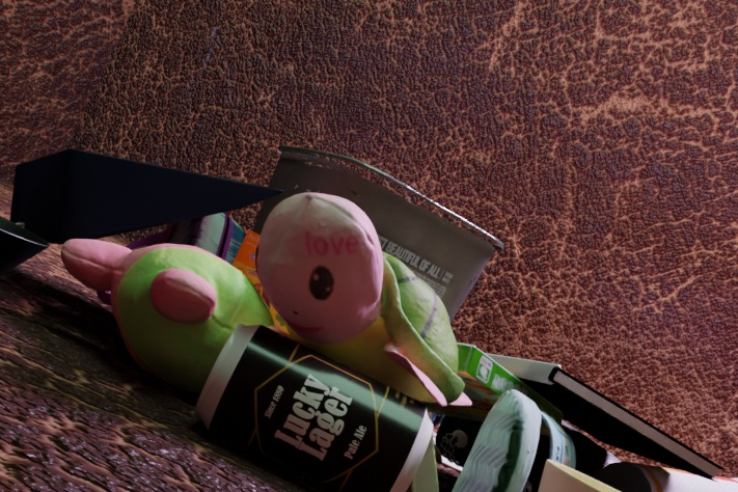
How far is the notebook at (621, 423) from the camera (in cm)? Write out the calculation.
Opposite edges: (513, 357), (707, 478)
Physical span ~ 19.1 cm
Span in the image = sqrt((707 - 513)**2 + (478 - 357)**2) = 229 px
Focal length ~ 950 px
Depth = focal length * physical span / span in the image = 950 * 19.1 / 229 = 79.2 cm
